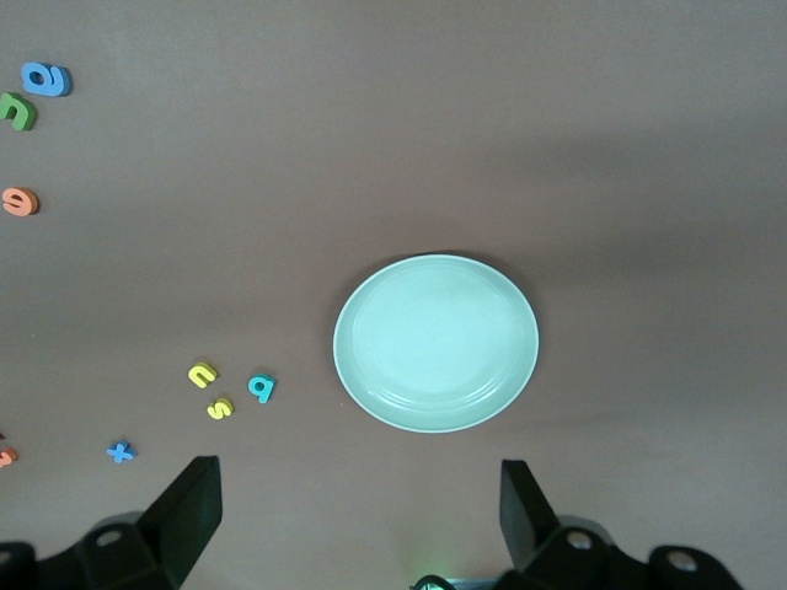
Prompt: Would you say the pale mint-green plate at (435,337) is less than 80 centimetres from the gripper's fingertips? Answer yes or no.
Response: Yes

